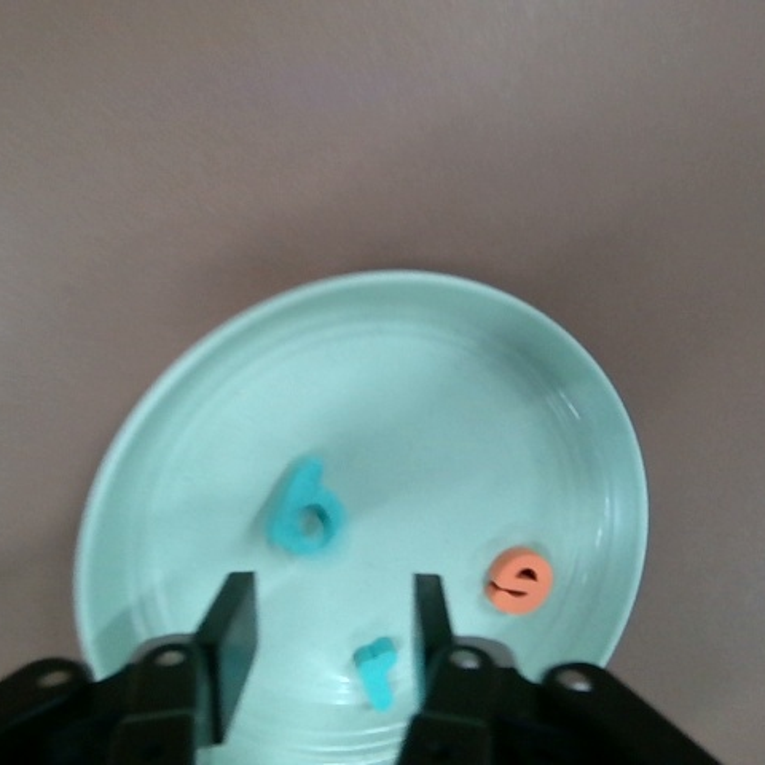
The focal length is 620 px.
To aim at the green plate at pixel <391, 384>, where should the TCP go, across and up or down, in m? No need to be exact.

right 0.02, up 0.05

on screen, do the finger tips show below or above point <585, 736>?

above

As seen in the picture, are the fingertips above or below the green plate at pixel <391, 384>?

below

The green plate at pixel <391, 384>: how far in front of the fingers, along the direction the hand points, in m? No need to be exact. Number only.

0.06

